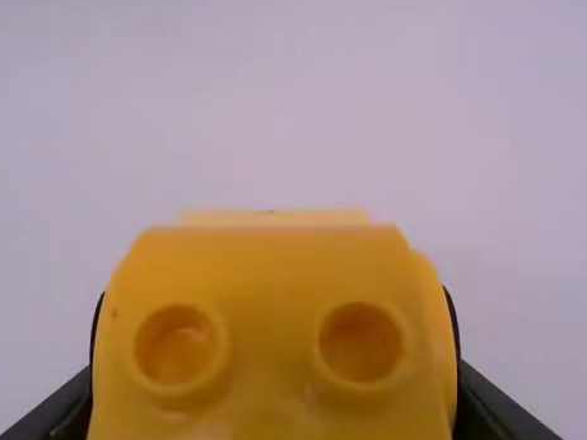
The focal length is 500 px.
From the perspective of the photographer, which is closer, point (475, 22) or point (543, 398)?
point (543, 398)

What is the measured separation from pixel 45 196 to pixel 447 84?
0.151 metres

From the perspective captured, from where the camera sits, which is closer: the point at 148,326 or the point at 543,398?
the point at 148,326

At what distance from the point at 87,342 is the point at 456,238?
4.60 inches

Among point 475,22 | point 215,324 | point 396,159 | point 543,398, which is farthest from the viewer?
point 475,22

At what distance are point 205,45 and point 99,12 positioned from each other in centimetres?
4.4

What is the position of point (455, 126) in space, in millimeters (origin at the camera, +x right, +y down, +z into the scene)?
(60, -35, 186)

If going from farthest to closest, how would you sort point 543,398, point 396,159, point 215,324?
point 396,159, point 543,398, point 215,324

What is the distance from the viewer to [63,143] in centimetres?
16.1

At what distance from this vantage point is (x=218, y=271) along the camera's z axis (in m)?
0.071

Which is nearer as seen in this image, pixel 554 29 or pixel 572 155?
pixel 572 155

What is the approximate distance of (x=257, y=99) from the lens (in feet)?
0.588

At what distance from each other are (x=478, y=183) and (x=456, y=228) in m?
0.021

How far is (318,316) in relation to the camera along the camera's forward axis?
2.58 inches

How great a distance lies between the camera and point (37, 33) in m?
0.179

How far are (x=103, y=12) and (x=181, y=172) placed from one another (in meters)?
0.080

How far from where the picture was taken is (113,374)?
0.062m

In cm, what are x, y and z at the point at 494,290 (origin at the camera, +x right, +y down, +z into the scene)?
(6.3, 2.2, 15.9)

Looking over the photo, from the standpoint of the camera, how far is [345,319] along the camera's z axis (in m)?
0.067

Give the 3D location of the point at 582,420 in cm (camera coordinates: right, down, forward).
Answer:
(8.2, 5.7, 14.5)

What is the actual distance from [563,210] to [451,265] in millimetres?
50

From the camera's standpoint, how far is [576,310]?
0.524ft

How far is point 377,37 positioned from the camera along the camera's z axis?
0.662 feet
